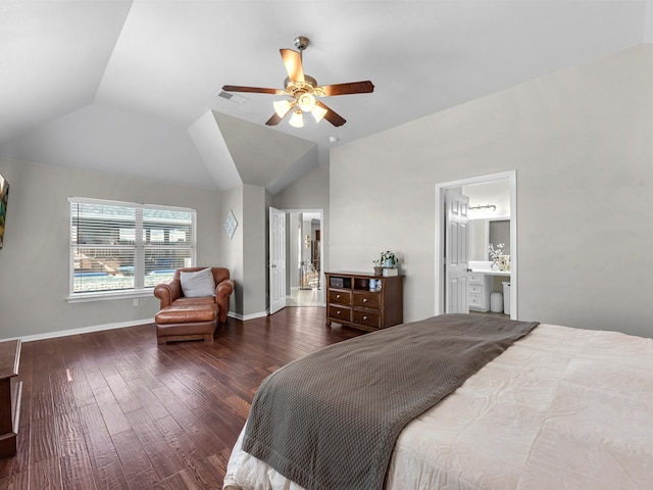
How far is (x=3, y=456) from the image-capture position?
5.88 ft

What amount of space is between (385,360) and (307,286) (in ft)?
26.4

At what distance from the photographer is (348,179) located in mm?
5066

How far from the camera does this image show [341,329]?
466 centimetres

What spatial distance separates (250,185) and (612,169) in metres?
4.77

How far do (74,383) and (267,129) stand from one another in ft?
12.3

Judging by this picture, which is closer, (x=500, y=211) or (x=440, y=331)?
(x=440, y=331)

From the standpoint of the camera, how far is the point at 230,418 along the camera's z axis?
2.22 m

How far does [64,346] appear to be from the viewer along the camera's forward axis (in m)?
3.82

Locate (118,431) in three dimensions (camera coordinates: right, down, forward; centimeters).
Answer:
(-141, 126, 207)

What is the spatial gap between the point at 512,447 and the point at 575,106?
3.43 metres

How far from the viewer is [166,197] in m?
5.28

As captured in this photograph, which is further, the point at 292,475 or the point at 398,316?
the point at 398,316

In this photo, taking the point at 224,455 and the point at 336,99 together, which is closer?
the point at 224,455

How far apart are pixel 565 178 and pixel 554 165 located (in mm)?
165

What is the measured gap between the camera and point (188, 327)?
13.0ft

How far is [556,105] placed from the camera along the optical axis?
305cm

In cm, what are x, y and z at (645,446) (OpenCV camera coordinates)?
(85, 54, 81)

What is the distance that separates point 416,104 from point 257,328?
3834mm

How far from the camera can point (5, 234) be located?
3867mm

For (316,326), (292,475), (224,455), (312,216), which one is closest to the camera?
(292,475)

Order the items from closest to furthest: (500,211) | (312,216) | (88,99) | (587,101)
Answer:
(587,101) < (88,99) < (500,211) < (312,216)

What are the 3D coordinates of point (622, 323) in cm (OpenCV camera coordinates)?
(264, 70, 272)
